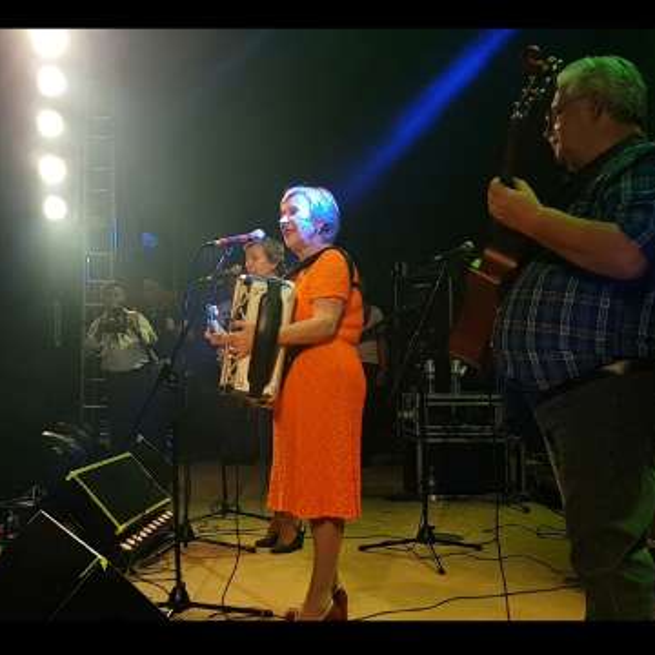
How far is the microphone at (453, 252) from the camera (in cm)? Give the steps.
Edge pixels: (435, 261), (474, 242)
True size parallel to the image plane ~ 25.4 cm
Size in pixels = sqrt((474 - 435)**2 + (261 - 242)**2) = 43 px
Focal length ~ 700 px
Depth = focal length * true size / size in pixels = 700 * 25.4 / 43 = 413.5 cm
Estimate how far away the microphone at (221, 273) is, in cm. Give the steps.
Edge pixels: (195, 281), (242, 270)
True size parallel to the image plane ~ 24.3 cm
Size in pixels = sqrt((242 - 195)**2 + (281 - 270)**2) = 48 px
Depth = focal length * true size / size in pixels = 700 * 24.3 / 48 = 354.4 cm
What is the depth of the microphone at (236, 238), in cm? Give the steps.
Edge pixels: (207, 245), (264, 231)
True size parallel to the image plane ~ 28.3 cm
Size in pixels = sqrt((264 - 207)**2 + (245 - 231)**2) = 59 px
Depth = focal length * true size / size in pixels = 700 * 28.3 / 59 = 335.8 cm
